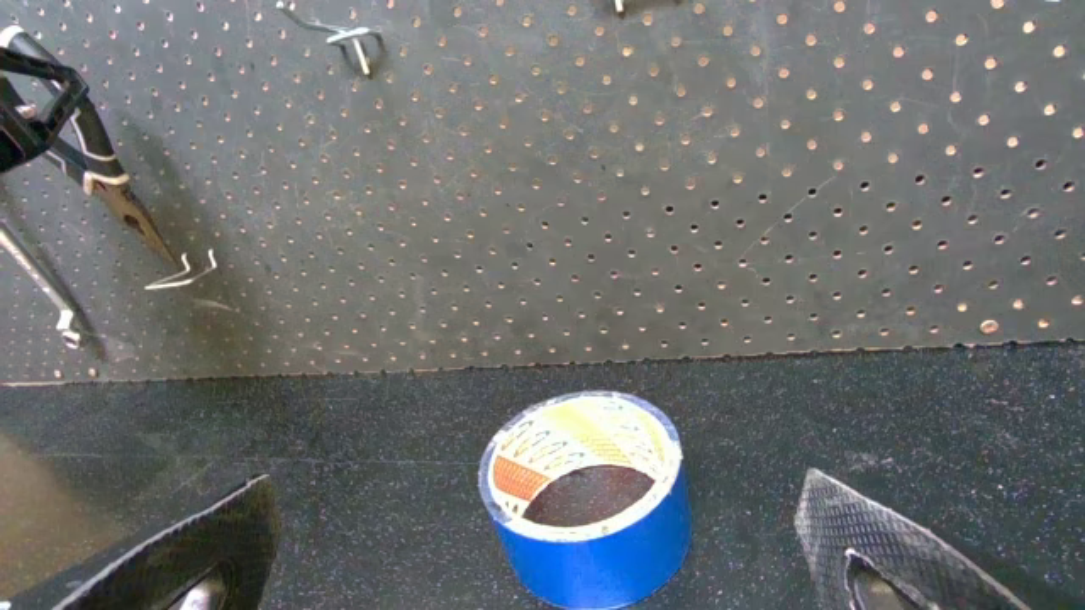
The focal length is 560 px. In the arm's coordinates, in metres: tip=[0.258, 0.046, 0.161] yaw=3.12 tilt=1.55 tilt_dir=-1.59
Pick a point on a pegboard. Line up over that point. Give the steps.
Pegboard: pixel (758, 177)
Going straight down, the gripper lands: below the picture
Gap right in the picture ≈ 0.112 m
Gap up in the picture ≈ 0.234 m
Picture right, in the arm's axes = (cos(yaw), sin(yaw)) = (cos(3.12), sin(3.12)) = (-1.000, 0.022)
Picture up, in the arm's axes = (-sin(yaw), cos(yaw)) = (-0.022, -1.000)
Move = gap right × picture right + gap up × picture up = 0.112 × (-1.000, 0.022) + 0.234 × (-0.022, -1.000) = (-0.117, -0.232) m
Goal = tip + move = (0.258, 0.046) + (-0.117, -0.232) = (0.141, -0.186) m
Distance to move = √((-0.117)² + (-0.232)²) = 0.260 m
Lined up before moving (within 0.02 m)? 0.260 ≥ 0.02, so no
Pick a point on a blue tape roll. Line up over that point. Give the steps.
Blue tape roll: pixel (589, 566)
Going straight down, the gripper lands: below the picture
Gap right in the picture ≈ -0.008 m
Gap up in the picture ≈ 0.068 m
Picture right, in the arm's axes = (cos(yaw), sin(yaw)) = (cos(3.12), sin(3.12)) = (-1.000, 0.022)
Picture up, in the arm's axes = (-sin(yaw), cos(yaw)) = (-0.022, -1.000)
Move = gap right × picture right + gap up × picture up = -0.008 × (-1.000, 0.022) + 0.068 × (-0.022, -1.000) = (0.007, -0.068) m
Goal = tip + move = (0.258, 0.046) + (0.007, -0.068) = (0.265, -0.022) m
Distance to move = √(0.007² + (-0.068)²) = 0.068 m
Lined up before moving (within 0.02 m)? 0.068 ≥ 0.02, so no
